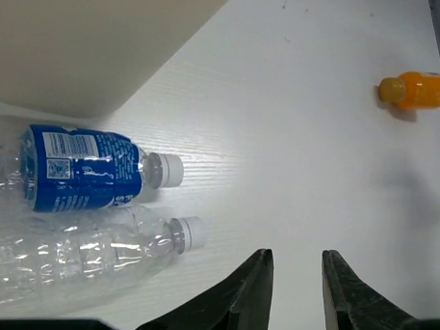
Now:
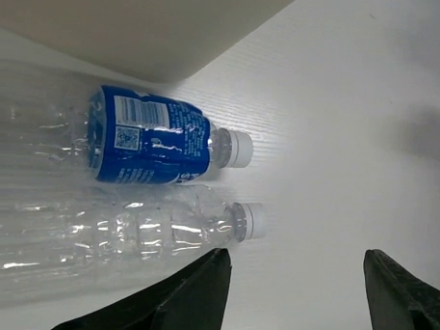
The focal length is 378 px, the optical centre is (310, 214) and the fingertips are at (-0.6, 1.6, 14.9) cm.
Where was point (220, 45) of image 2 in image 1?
[138, 80]
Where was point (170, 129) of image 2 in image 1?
[100, 158]
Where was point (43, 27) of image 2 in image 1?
out of view
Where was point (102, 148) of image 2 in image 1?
[35, 180]
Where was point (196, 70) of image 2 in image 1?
[121, 104]
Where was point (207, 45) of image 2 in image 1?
[125, 81]
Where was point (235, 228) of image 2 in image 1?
[174, 241]
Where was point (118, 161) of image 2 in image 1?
[53, 191]
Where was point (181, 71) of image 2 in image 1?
[107, 106]
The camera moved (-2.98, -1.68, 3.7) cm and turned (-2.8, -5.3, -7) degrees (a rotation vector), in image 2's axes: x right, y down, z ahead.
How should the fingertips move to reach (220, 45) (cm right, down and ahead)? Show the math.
In image 1: (138, 80)
Lens distortion: small, but the shift is too small to rely on once the turn is undone
Depth: about 25.0 cm
Right of the camera = (x - centre x) * depth / focal length = (220 - 310) * 25.0 / 378 = -6.0 cm
Down from the camera = (y - centre y) * depth / focal length = (45 - 214) * 25.0 / 378 = -11.2 cm
Offset = (right, down, depth) - fingertips = (-6.0, -11.2, 25.0) - (-0.6, 1.6, 14.9) = (-5.4, -12.8, 10.1) cm
Is that point where the fingertips would close? no
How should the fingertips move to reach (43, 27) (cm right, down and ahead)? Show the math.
In image 1: out of view, so can't triangulate
Depth: about 22.7 cm
Right of the camera: about -16.3 cm
Down from the camera: about -11.4 cm
Offset = (right, down, depth) - fingertips = (-16.3, -11.4, 22.7) - (-0.6, 1.6, 14.9) = (-15.7, -13.0, 7.8) cm
Is that point where the fingertips would close? no
